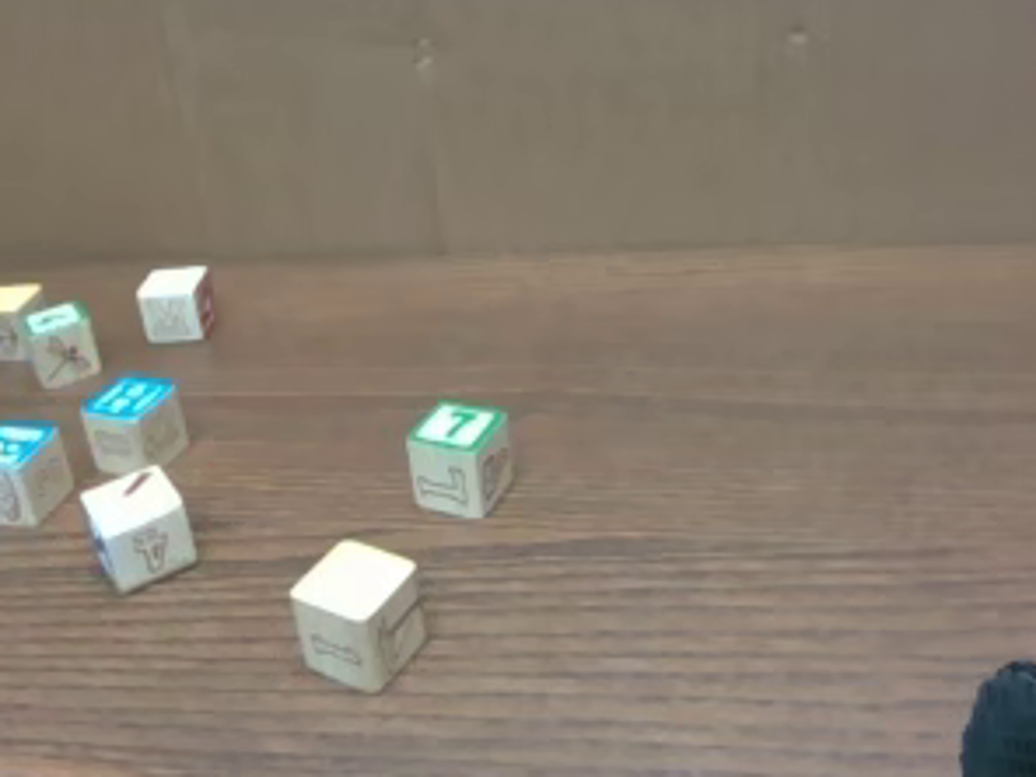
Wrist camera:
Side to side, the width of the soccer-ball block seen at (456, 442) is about 3.8 centimeters.
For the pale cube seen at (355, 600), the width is 4.6 centimeters.
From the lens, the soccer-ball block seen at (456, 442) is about 41.5 centimeters away.
